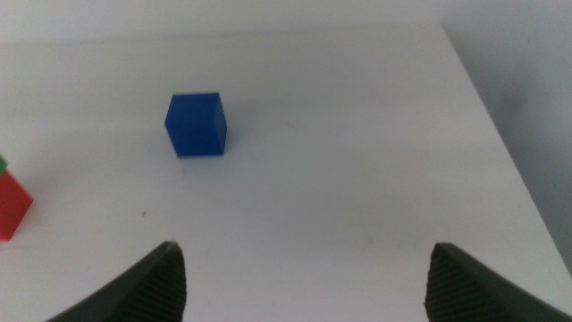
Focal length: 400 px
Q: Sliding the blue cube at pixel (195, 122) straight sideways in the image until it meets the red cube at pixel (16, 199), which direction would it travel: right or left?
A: left
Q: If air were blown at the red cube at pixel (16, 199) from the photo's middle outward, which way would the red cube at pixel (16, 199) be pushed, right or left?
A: left
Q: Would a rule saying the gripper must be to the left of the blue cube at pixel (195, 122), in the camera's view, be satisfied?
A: no
